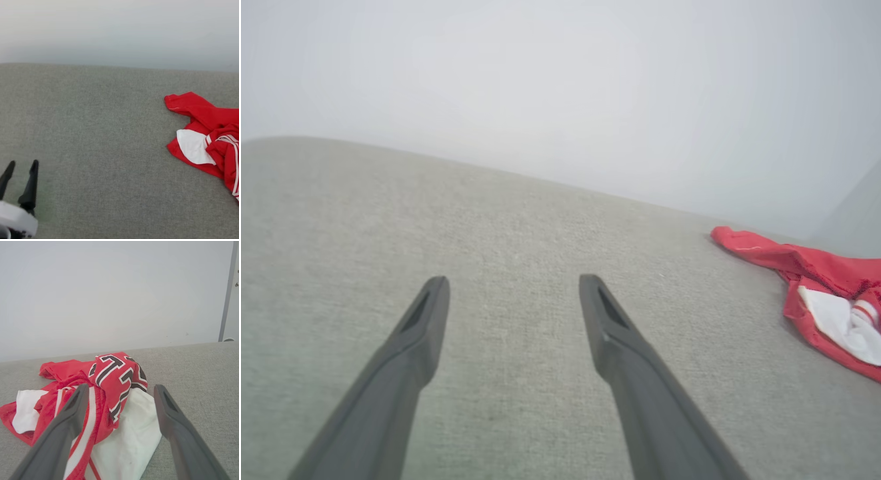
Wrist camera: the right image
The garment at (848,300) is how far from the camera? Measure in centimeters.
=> 34.3 centimeters
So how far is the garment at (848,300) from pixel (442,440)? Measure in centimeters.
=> 38.8 centimeters
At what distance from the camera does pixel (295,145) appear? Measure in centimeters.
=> 33.4 centimeters
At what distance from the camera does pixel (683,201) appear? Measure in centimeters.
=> 66.5 centimeters
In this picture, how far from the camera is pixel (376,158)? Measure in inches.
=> 13.8 inches
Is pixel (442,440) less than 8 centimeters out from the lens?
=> no
